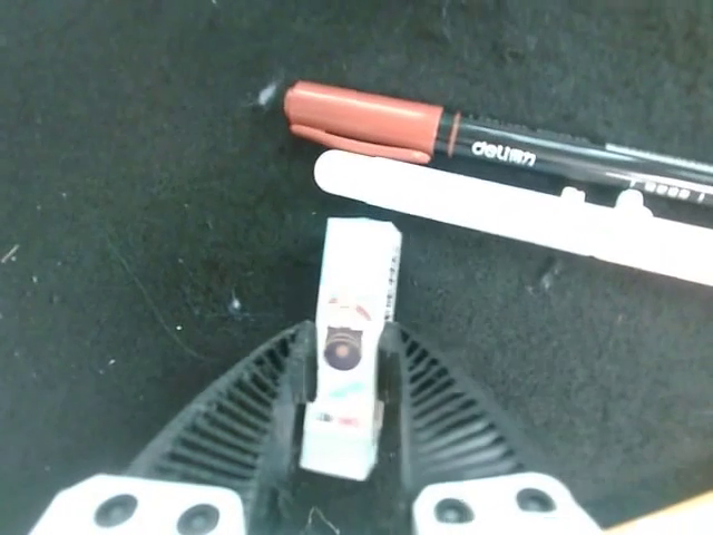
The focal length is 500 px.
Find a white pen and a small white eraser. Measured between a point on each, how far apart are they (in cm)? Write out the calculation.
White pen: pixel (501, 212), depth ≈ 12.8 cm
Small white eraser: pixel (357, 268), depth ≈ 12.9 cm
Gap across the image ≈ 3.9 cm
Depth gap = 12.9 − 12.8 = 0.1 cm
Total distance = √(gap across the image² + depth gap²) = √(3.9² + 0.1²) = 3.9 cm
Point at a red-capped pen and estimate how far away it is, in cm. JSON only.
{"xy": [368, 117], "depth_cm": 13.3}
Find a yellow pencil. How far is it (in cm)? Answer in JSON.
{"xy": [680, 515], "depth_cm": 12.2}
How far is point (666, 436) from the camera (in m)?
0.125
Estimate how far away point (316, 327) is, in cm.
12.6
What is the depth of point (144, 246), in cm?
14.8
